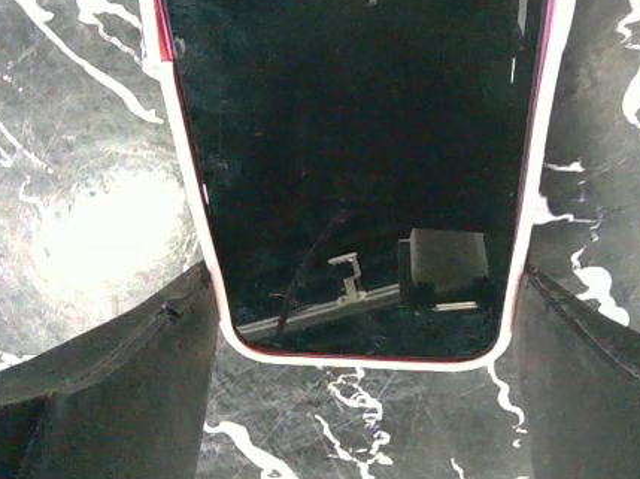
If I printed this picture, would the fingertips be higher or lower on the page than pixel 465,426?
Higher
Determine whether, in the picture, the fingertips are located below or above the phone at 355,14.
Below
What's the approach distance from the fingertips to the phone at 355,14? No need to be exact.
0.02 meters
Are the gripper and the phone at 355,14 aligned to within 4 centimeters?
No
